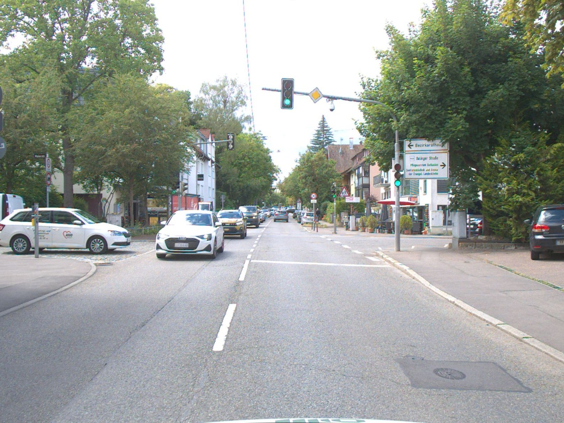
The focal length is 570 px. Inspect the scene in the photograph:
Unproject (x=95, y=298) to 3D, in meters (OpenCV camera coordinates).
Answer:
(-3.30, 1.47, 10.15)

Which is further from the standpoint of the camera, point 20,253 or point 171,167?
point 171,167

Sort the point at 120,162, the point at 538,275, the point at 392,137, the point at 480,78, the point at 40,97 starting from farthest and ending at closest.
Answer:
the point at 120,162
the point at 40,97
the point at 392,137
the point at 480,78
the point at 538,275

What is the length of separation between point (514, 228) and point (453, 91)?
16.4 ft

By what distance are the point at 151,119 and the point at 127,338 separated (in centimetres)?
2813

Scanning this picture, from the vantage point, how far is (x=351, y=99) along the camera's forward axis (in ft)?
68.5

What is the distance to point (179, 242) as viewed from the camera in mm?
17217

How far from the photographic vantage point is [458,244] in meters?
20.7

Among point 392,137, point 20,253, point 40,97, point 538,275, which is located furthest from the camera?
point 40,97

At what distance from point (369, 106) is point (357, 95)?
67 centimetres

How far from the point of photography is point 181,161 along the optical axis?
32163mm

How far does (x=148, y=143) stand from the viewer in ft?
90.5

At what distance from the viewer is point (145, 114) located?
2896 centimetres

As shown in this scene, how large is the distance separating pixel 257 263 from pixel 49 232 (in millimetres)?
7436

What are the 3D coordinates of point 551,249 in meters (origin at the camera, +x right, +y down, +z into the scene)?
(7.50, 0.99, 15.72)

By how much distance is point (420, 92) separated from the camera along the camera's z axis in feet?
68.4

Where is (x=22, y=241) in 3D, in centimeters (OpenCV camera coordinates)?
(-846, 93, 1867)

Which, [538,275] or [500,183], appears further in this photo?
[500,183]

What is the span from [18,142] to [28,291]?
15.6m

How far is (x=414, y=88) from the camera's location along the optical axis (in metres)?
19.5

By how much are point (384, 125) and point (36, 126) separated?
50.1 feet

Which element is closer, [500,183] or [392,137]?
[500,183]

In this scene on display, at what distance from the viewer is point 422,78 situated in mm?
19497
